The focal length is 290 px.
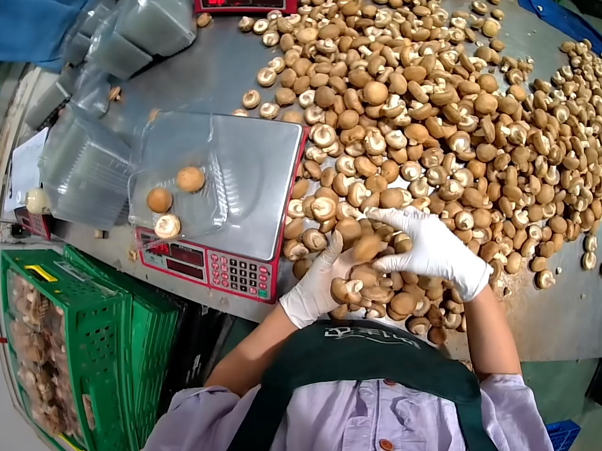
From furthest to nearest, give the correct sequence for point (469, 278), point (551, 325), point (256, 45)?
point (256, 45)
point (551, 325)
point (469, 278)

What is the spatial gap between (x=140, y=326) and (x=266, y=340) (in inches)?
16.01

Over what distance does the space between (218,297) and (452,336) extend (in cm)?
46.0

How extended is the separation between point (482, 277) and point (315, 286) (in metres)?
0.219

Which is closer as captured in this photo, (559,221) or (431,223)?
(431,223)

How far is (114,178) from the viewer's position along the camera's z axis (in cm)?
45.2

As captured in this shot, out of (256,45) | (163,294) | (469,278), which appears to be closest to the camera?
(469,278)

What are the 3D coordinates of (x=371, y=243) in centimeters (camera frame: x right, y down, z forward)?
(9.3, 2.4, 37.0)

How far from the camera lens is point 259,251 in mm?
425

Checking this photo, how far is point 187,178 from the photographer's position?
414 millimetres

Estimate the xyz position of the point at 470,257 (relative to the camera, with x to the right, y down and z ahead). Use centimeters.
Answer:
(20.4, 4.1, 30.2)

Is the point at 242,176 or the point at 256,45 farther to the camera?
the point at 256,45

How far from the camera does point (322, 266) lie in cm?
37.4

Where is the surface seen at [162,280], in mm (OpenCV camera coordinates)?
(-299, 120, 558)

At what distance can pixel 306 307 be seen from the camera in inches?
15.08

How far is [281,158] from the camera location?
1.402 feet

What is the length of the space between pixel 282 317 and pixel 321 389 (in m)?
0.163

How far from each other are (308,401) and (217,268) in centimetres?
31.3

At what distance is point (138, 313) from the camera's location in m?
0.584

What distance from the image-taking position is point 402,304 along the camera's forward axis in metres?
0.441

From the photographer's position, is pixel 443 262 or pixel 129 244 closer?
pixel 443 262

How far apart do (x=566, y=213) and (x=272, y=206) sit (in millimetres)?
638

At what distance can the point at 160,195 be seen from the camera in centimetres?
42.2
